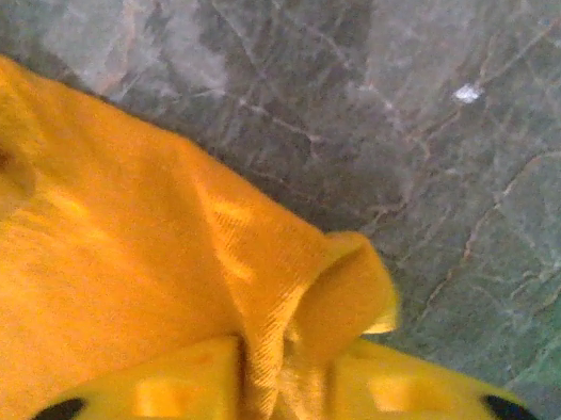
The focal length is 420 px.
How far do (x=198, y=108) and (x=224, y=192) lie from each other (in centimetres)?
1.6

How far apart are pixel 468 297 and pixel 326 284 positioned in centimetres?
3.4

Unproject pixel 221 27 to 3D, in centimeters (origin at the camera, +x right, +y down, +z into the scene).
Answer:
(-1.0, -3.0, 6.8)

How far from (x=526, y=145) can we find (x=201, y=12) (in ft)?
0.204

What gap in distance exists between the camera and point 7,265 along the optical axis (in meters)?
0.083

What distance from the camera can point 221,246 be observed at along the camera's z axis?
0.244 ft

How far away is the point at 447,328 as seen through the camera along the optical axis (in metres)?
0.092

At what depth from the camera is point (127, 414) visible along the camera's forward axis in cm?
6.2

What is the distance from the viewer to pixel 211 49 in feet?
0.226

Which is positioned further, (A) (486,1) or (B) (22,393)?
(B) (22,393)

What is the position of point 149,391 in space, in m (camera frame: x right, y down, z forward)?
(-0.021, 0.029, 0.067)

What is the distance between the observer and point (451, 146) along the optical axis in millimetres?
75

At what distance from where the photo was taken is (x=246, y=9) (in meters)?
0.066

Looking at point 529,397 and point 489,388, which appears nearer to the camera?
point 489,388

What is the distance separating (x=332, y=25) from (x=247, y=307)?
5.1 cm

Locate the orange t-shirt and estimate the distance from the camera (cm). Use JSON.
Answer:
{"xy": [96, 242], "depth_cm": 8.0}

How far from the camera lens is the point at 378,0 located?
6.6cm
